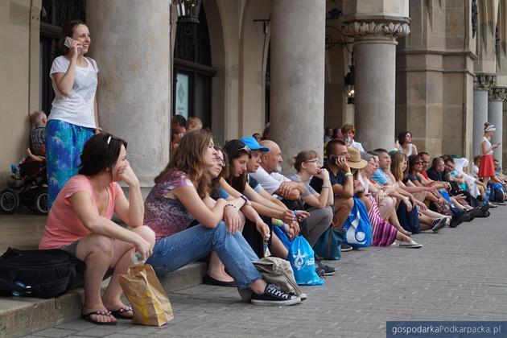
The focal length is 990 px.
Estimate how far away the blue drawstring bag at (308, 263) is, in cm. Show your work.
Opposite edges: (296, 236), (314, 285)
Real span ≈ 41.7 cm
Apparent span = √((314 - 296)² + (285 - 236)²) = 52 px
Distance = focal length · real span / apparent span = 990 · 41.7 / 52 = 793.9 cm
